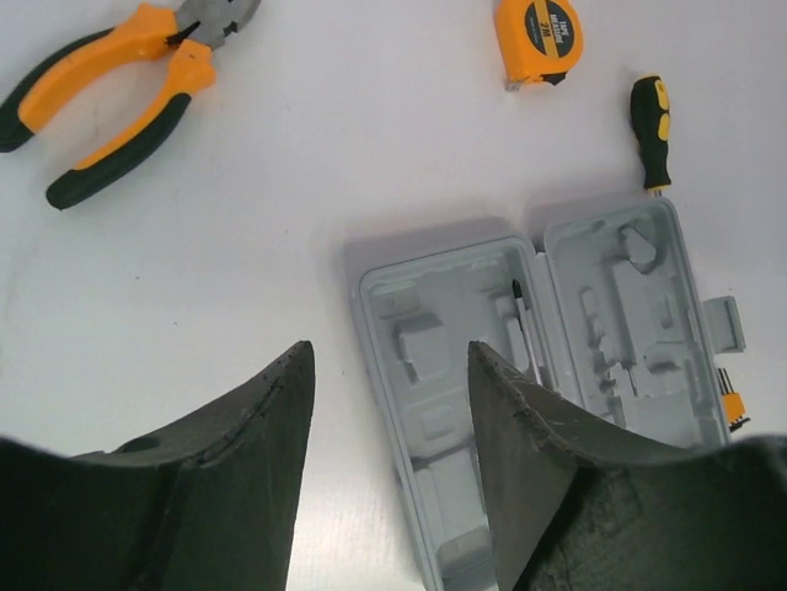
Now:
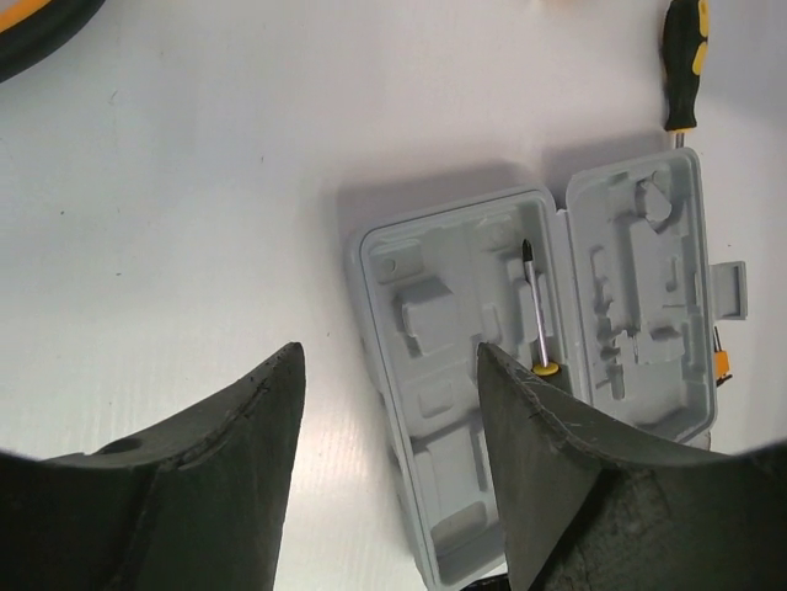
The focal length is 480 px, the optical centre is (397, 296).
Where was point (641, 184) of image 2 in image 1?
[622, 230]
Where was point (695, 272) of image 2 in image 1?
[688, 309]
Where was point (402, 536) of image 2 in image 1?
[410, 556]
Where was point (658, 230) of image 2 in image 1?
[645, 271]
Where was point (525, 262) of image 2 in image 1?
[516, 300]
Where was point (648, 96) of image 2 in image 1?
[623, 157]
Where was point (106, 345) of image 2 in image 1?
[157, 365]
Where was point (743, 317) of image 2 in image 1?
[741, 349]
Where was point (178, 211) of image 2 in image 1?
[217, 260]
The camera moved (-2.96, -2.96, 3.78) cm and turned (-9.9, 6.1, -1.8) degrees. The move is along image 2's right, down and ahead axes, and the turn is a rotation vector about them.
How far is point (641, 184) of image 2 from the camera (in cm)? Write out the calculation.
Match in image 1: (622, 230)
Lens distortion: small
Corrected for the turn = (622, 230) rotated by (9.9, -6.1, 1.8) degrees = (573, 154)
Shift in x = 573 - 641 = -68 px
Pixels from centre = 573 - 397 = 176 px
Depth = (focal length × move right - pixels from centre × move ahead) / shift = (480 × (-2.96) - 176 × 3.78) / (-68) = (-1420.8 - 665.28) / (-68) = -2086.08 / (-68) = 30.7 cm
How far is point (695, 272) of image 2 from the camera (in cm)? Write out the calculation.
Match in image 1: (688, 309)
Lens distortion: small
Corrected for the turn = (688, 309) rotated by (9.9, -6.1, 1.8) degrees = (625, 235)
Shift in x = 625 - 695 = -70 px
Pixels from centre = 625 - 397 = 228 px
Depth = (focal length × move right - pixels from centre × move ahead) / shift = (480 × (-2.96) - 228 × 3.78) / (-70) = (-1420.8 - 861.84) / (-70) = -2282.64 / (-70) = 32.6 cm
